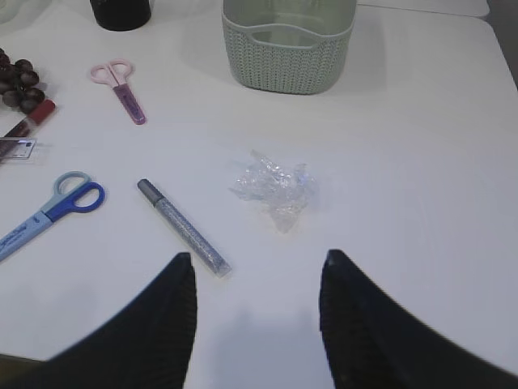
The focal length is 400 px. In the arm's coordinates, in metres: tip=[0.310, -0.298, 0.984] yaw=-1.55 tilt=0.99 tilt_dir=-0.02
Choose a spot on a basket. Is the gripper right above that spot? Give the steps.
Basket: pixel (286, 44)
Spot straight below the gripper: (235, 365)
Gap right in the image ≈ 0.053 m
Gap up in the image ≈ 0.333 m
Image right, in the arm's axes = (cos(yaw), sin(yaw)) = (cos(-1.55), sin(-1.55)) = (0.021, -1.000)
Image up, in the arm's axes = (-sin(yaw), cos(yaw)) = (1.000, 0.021)
Move = gap right × image right + gap up × image up = 0.053 × (0.021, -1.000) + 0.333 × (1.000, 0.021) = (0.334, -0.046) m
New position = tip + move = (0.310, -0.298) + (0.334, -0.046) = (0.644, -0.344) m
Distance to move = √(0.334² + (-0.046)²) = 0.337 m
Lined up (within 0.02 m)? 0.337 ≥ 0.02, so no
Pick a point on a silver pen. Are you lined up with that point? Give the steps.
Silver pen: pixel (207, 253)
Spot straight below the gripper: (235, 365)
Gap right in the image ≈ -0.026 m
Gap up in the image ≈ 0.091 m
Image right, in the arm's axes = (cos(yaw), sin(yaw)) = (cos(-1.55), sin(-1.55)) = (0.021, -1.000)
Image up, in the arm's axes = (-sin(yaw), cos(yaw)) = (1.000, 0.021)
Move = gap right × image right + gap up × image up = -0.026 × (0.021, -1.000) + 0.091 × (1.000, 0.021) = (0.090, 0.028) m
New position = tip + move = (0.310, -0.298) + (0.090, 0.028) = (0.400, -0.270) m
Distance to move = √(0.090² + 0.028²) = 0.094 m
Lined up (within 0.02 m)? 0.094 ≥ 0.02, so no
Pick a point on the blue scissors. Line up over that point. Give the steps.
Blue scissors: pixel (61, 204)
Spot straight below the gripper: (235, 365)
Gap right in the image ≈ -0.168 m
Gap up in the image ≈ 0.145 m
Image right, in the arm's axes = (cos(yaw), sin(yaw)) = (cos(-1.55), sin(-1.55)) = (0.021, -1.000)
Image up, in the arm's axes = (-sin(yaw), cos(yaw)) = (1.000, 0.021)
Move = gap right × image right + gap up × image up = -0.168 × (0.021, -1.000) + 0.145 × (1.000, 0.021) = (0.141, 0.171) m
New position = tip + move = (0.310, -0.298) + (0.141, 0.171) = (0.451, -0.127) m
Distance to move = √(0.141² + 0.171²) = 0.222 m
Lined up before moving (within 0.02 m)? 0.222 ≥ 0.02, so no
